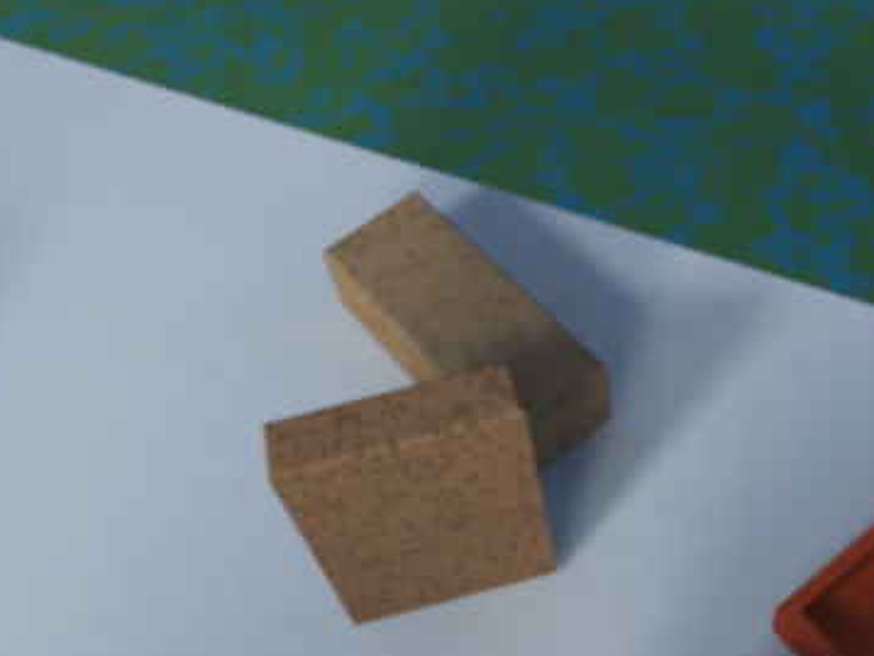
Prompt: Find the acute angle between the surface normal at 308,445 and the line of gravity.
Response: 0 degrees

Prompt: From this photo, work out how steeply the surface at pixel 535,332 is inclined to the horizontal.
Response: 0 degrees

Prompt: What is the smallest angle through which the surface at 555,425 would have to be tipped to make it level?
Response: 89 degrees

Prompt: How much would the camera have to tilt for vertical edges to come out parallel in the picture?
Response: 54 degrees

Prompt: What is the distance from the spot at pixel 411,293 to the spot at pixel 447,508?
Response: 6.2 centimeters

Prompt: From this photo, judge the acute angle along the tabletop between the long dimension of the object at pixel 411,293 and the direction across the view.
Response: 53 degrees

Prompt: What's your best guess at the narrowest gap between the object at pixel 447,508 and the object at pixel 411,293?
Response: 0.8 centimeters

